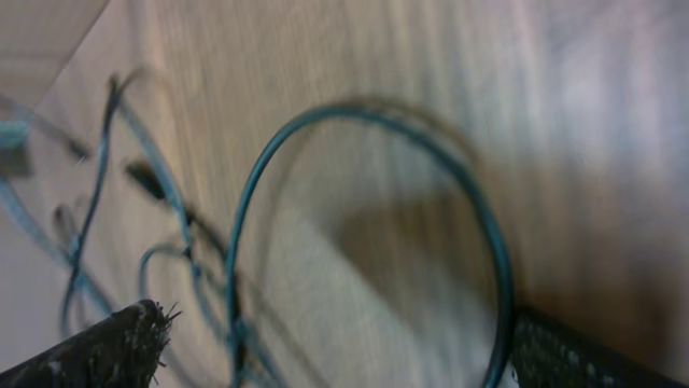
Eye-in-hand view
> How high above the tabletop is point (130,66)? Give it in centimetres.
0.0 centimeters
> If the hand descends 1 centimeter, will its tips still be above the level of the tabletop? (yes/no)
yes
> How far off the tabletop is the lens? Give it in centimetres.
10.3 centimeters
